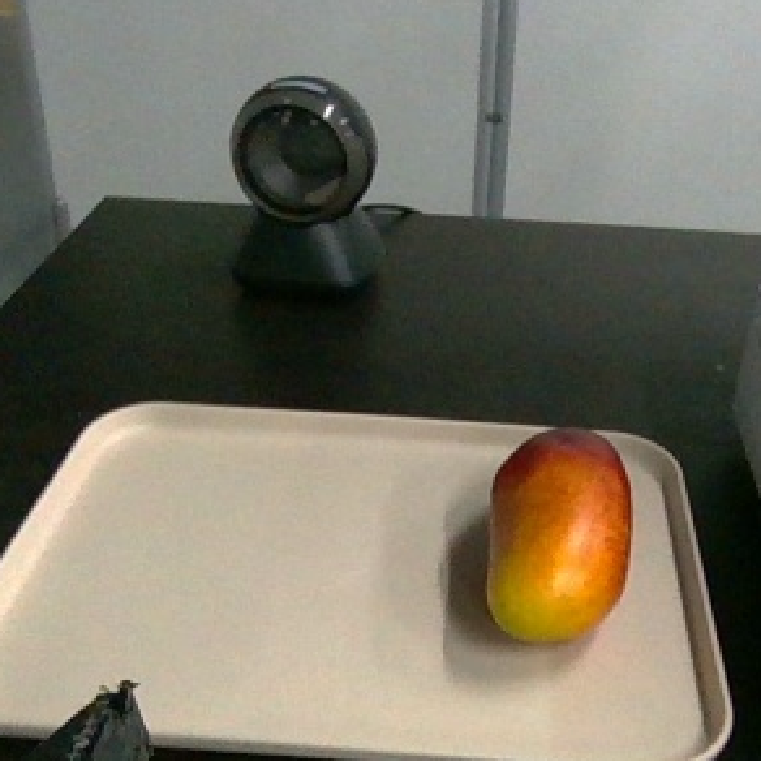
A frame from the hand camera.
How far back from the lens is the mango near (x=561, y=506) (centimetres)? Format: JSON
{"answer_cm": 42.0}

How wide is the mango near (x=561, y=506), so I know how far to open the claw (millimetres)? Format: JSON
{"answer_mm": 56}

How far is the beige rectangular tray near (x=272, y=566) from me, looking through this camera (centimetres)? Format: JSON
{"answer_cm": 46.6}

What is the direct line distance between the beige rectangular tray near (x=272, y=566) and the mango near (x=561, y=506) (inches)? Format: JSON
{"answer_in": 5.4}

